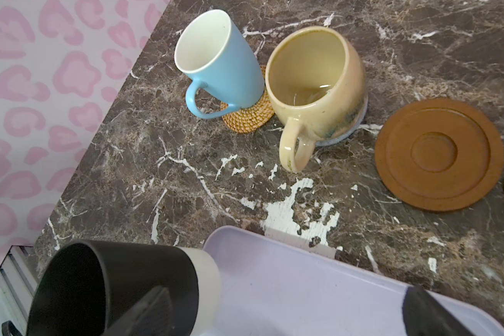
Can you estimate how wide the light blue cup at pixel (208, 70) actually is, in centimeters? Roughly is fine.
9 centimeters.
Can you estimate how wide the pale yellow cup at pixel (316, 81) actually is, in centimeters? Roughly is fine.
9 centimeters.
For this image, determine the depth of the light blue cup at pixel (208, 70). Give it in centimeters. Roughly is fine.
29 centimeters.
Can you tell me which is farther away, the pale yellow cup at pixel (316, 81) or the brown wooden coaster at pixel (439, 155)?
The pale yellow cup.
